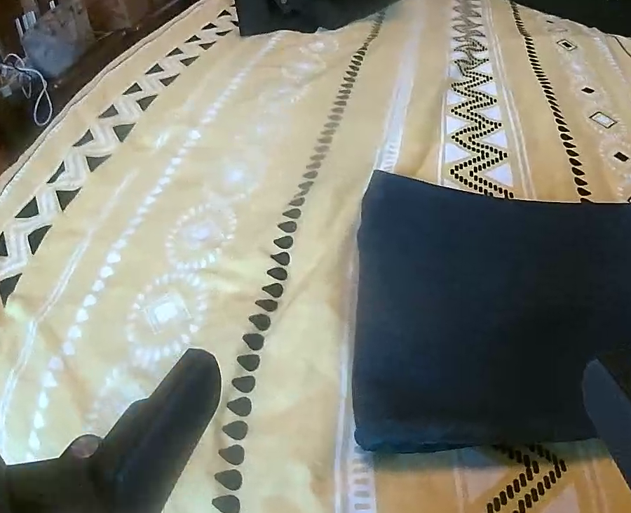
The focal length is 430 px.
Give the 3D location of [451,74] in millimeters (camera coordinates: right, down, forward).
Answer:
(219, -308, 655)

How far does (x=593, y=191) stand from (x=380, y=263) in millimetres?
304

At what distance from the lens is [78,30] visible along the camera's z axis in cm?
121.0

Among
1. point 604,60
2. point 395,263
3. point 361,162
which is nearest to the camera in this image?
point 395,263

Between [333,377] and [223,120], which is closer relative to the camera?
[333,377]

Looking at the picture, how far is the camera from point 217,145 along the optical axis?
56.2 cm

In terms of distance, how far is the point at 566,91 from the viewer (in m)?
0.606

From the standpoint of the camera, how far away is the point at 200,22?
91.8cm

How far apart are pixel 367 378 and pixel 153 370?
183 millimetres

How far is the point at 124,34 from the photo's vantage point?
4.788 ft

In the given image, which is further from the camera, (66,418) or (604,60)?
(604,60)

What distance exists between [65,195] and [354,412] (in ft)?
1.574

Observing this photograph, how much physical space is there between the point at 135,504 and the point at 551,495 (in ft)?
0.963

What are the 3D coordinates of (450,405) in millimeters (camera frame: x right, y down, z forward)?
(90, 105, 280)

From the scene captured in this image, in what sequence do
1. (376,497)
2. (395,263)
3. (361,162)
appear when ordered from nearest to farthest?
(376,497) < (395,263) < (361,162)

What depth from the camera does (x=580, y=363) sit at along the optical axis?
0.281 m

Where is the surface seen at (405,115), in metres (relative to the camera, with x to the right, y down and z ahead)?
(0.122, -0.198, 0.575)

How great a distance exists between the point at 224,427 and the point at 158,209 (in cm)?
28.1

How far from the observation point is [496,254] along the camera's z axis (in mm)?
360

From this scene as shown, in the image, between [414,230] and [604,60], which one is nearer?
[414,230]

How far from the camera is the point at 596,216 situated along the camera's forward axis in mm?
364

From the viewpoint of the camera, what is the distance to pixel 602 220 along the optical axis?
1.179 feet

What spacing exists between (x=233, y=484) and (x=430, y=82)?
62.2cm
